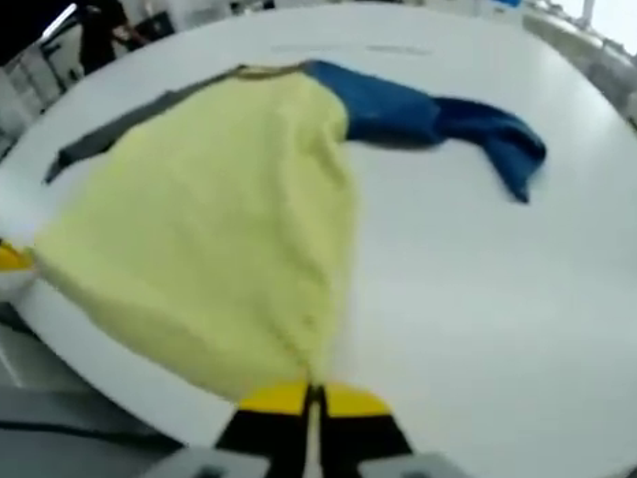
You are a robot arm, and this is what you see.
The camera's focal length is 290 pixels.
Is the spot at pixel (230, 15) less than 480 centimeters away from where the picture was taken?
yes

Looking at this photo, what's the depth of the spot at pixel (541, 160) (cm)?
21.0 centimeters

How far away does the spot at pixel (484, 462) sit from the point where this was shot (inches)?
4.0 inches

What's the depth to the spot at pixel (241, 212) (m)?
0.221 meters

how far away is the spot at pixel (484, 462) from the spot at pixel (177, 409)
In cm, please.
18.6 centimeters

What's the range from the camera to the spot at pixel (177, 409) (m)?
0.141 meters

